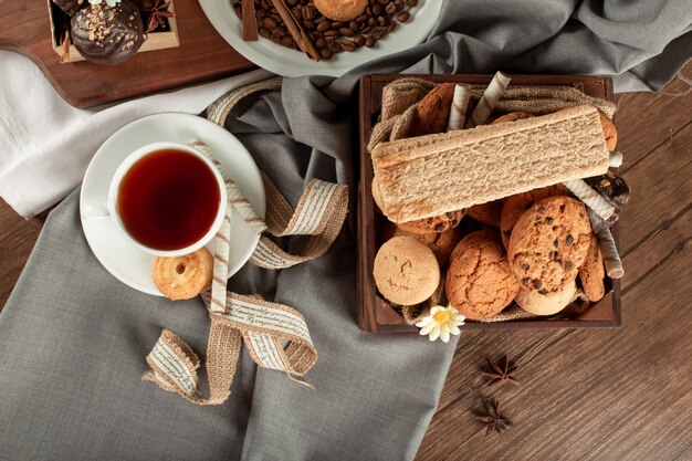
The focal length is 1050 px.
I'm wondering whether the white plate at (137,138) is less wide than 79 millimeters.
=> no
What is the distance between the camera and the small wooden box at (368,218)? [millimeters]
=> 805 millimeters
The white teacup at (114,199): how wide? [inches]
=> 3.6 inches
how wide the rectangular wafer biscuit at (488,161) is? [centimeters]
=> 5.2 centimeters
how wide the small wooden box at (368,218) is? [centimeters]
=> 23.5 centimeters
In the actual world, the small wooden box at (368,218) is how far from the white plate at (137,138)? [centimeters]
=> 21.4 centimeters
